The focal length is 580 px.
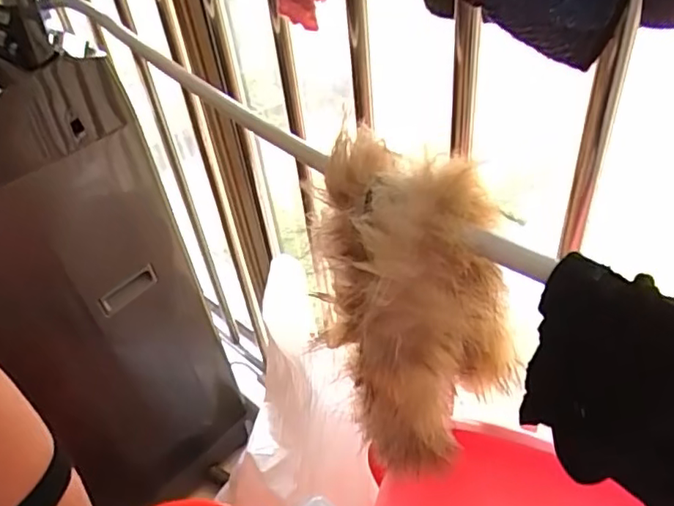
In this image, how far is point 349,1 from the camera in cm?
52.5

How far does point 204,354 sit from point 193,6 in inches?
27.47

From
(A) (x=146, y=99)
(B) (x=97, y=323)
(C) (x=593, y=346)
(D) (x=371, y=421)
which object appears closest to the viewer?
(C) (x=593, y=346)

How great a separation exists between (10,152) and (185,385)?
0.697m

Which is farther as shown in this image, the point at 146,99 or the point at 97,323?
the point at 97,323

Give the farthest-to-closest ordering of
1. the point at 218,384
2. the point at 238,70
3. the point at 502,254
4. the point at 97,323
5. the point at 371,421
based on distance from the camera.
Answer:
1. the point at 218,384
2. the point at 97,323
3. the point at 238,70
4. the point at 371,421
5. the point at 502,254

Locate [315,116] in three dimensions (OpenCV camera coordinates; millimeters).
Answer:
(-34, -213, 907)

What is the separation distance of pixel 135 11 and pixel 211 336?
0.652 metres

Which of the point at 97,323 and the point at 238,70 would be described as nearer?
the point at 238,70

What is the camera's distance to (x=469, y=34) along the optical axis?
44.4 cm

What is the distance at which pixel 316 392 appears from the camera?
781mm

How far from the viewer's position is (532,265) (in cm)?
33.7

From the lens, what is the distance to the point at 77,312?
41.39 inches

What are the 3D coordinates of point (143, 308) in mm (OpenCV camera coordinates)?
(-370, 106, 1117)

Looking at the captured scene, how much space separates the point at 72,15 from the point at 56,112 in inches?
14.01

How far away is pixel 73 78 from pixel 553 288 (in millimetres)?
988

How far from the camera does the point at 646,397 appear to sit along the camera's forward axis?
0.937 ft

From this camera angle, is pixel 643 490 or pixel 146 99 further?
pixel 146 99

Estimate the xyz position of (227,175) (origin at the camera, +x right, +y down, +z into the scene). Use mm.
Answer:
(-184, -130, 980)

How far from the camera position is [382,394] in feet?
1.468

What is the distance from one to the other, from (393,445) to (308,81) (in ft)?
1.682

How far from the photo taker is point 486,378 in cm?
47.6

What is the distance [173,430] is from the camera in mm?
1211
